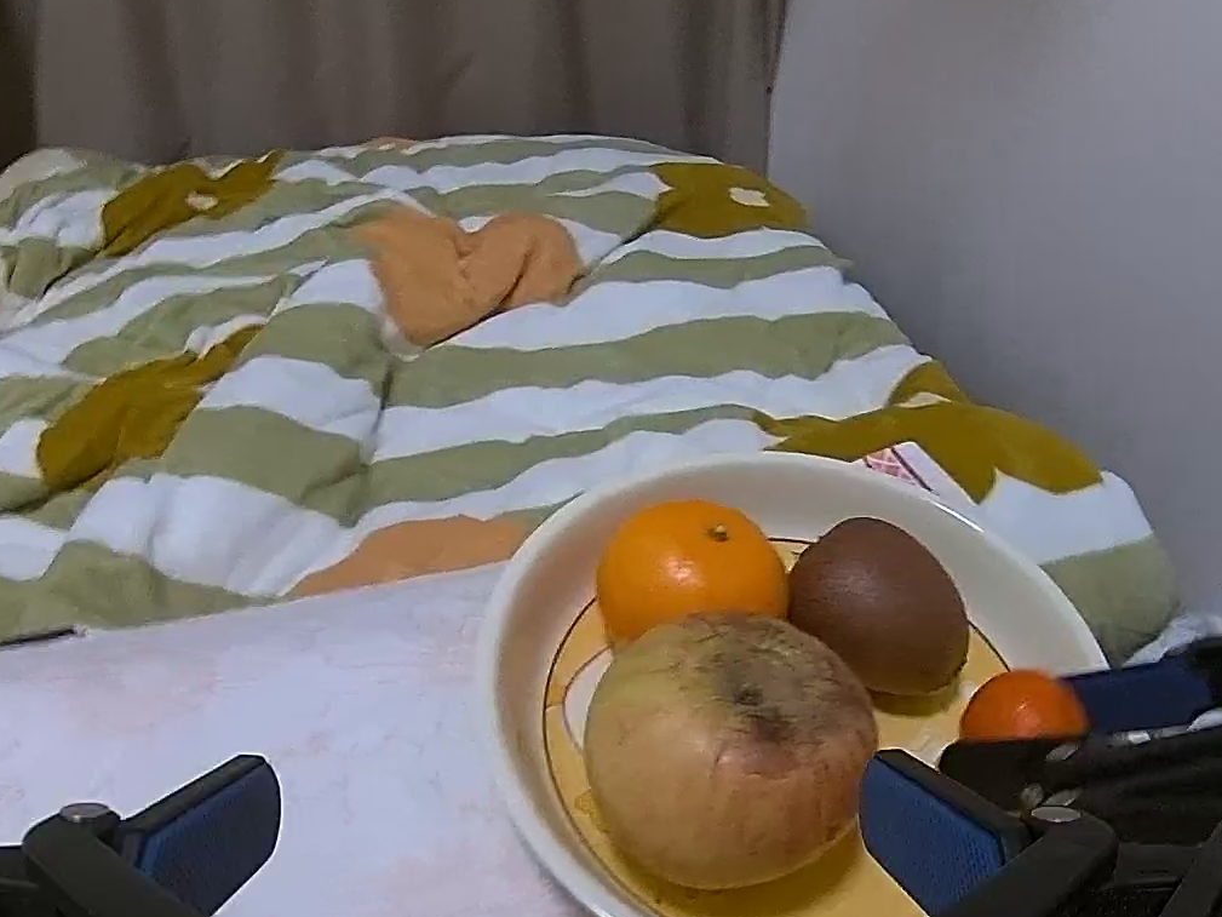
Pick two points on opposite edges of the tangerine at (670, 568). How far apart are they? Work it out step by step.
Real size ~ 5.5 cm
Opposite edges: (596, 581), (775, 550)
Apparent size = sqrt((775 - 596)**2 + (581 - 550)**2) = 182 px
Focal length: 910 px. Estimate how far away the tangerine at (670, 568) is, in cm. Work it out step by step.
Distance from the camera = focal length * real size / apparent size = 910 * 5.5 / 182 = 27.5 cm
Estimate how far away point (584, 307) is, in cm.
81.5
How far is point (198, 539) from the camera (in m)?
0.54
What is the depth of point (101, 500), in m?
0.55
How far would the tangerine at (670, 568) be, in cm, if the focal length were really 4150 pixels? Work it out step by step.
Distance from the camera = focal length * real size / apparent size = 4150 * 5.5 / 182 = 125.4 cm
